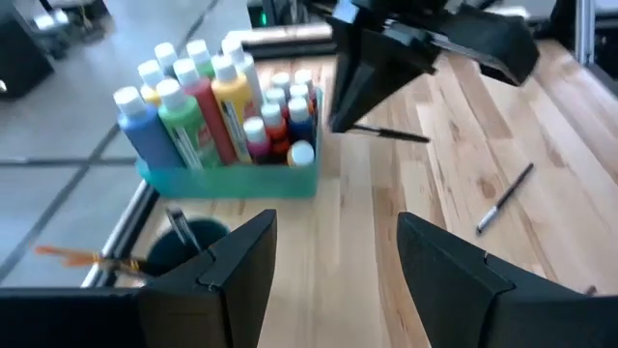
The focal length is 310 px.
Q1. I want to know the distance between the gripper fingertips and the blue bottle near (140, 124). A rough figure will do. Say it as you would aloud.
A1. thirty-five centimetres

Q2. Is the translucent green tray near (235, 182) at a distance of less than 70 centimetres from the tips of the gripper fingers? Return a boolean.
A2. true

